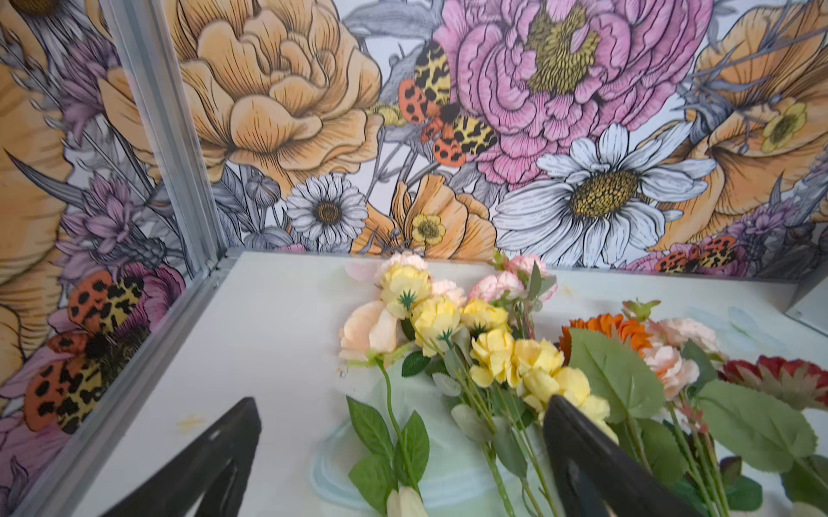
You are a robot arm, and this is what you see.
[request] From where the fingers are now, what move reaches the green stem located at <409, 469>? Give all three directions. Measure in cm. Leave out the unit. Use signs: + is right and up and forward.
[reply] (+0.4, -16.8, +7.3)
[request] Relative to my fingertips, how far to the side is the orange flower located at <634, 334> (cm)? Leave out the unit. Count right as positive.
[reply] +24.1
[request] I need the approach-axis distance from the fingertips to the orange flower located at <634, 334>. Measure in cm. Leave out the unit.
[reply] 17.2
